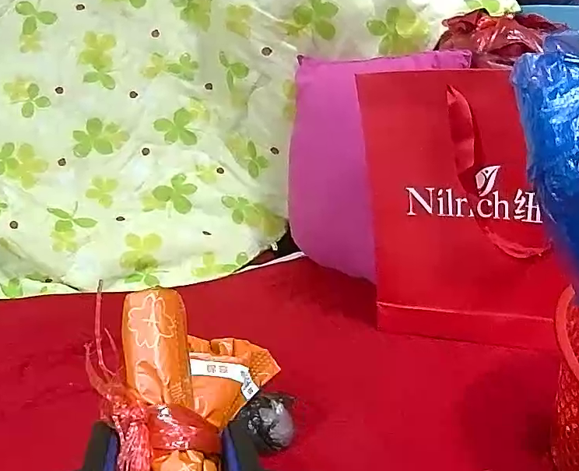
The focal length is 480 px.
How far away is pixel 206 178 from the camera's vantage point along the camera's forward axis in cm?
109.4

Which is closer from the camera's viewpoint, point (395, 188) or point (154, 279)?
point (395, 188)

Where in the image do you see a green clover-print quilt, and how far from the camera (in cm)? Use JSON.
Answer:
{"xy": [135, 51], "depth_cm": 104.4}

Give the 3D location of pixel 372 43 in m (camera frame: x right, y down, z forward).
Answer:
(0.164, -0.343, 0.809)

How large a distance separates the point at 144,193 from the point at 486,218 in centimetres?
77.3

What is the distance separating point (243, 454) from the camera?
0.098 metres

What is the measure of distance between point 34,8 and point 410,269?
1.008 metres

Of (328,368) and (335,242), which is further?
(335,242)

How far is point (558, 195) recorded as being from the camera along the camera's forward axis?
102mm

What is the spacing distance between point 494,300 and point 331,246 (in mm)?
327

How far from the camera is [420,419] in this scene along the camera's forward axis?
0.471 metres

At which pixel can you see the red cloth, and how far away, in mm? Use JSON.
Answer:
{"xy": [400, 448], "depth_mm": 436}

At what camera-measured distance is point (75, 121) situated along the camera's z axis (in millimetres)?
1016

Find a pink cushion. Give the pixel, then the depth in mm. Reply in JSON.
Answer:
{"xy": [326, 168], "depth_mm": 779}

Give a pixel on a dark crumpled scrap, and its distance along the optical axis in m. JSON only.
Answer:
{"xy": [271, 421], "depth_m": 0.438}

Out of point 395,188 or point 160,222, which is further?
point 160,222

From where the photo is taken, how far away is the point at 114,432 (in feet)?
0.315

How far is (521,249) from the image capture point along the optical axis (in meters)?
0.514

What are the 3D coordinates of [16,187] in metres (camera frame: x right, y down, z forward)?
(-0.601, -0.127, 0.948)

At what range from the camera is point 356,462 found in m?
0.427

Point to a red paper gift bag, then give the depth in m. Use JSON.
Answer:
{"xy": [447, 215], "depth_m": 0.548}

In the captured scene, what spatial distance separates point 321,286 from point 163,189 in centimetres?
47.1
